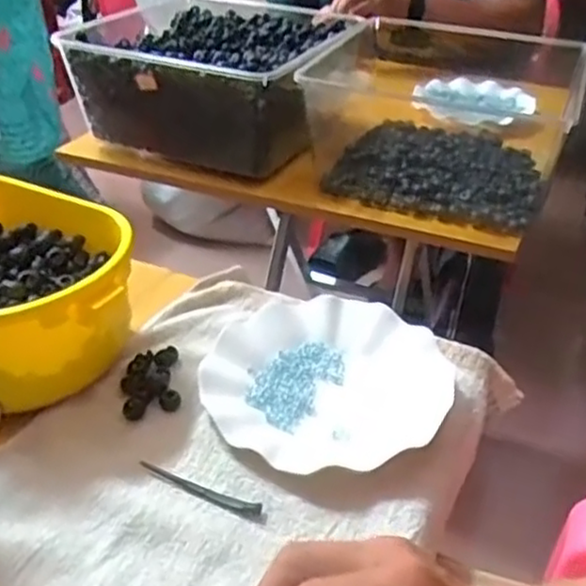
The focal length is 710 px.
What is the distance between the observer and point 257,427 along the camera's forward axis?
50.2cm

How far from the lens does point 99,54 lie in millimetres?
824

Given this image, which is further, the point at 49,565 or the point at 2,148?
the point at 2,148

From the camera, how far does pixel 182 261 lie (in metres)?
1.740

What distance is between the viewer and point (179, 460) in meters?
0.494

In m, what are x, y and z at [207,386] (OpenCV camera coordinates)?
(-0.061, 0.068, 0.521)

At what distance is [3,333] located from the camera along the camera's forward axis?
470 millimetres

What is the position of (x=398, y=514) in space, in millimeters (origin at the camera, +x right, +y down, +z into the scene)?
(67, 141, 448)

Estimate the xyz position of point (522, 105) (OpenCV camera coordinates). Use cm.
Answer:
(35.8, -29.2, 107.6)

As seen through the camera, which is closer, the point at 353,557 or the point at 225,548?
the point at 353,557

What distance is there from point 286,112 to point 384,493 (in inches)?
18.63

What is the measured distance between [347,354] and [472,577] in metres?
0.193

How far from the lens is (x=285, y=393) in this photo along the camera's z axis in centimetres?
53.2

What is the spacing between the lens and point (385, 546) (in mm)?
323

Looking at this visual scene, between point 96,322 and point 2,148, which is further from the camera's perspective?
point 2,148

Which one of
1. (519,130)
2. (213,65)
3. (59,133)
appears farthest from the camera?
(59,133)

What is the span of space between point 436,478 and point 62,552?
0.234m

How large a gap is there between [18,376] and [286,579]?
0.259 metres

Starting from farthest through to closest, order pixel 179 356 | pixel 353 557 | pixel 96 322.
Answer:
pixel 179 356 → pixel 96 322 → pixel 353 557

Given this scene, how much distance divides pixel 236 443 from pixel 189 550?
0.080 metres

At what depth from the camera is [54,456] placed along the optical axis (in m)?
0.493

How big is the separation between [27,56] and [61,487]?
123.5 cm

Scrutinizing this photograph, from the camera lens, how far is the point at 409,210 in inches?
31.93
